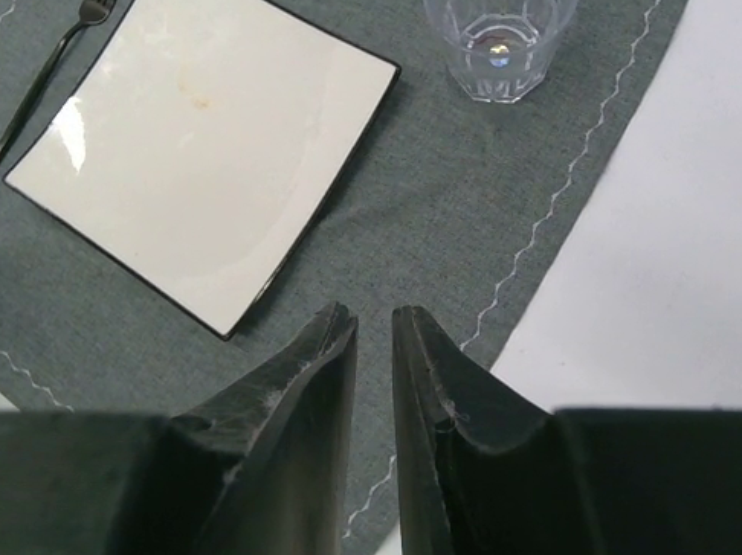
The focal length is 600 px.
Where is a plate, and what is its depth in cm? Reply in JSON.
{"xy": [205, 122], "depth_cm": 42.5}
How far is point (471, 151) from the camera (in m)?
0.395
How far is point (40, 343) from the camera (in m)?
0.430
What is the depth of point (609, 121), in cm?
38.3
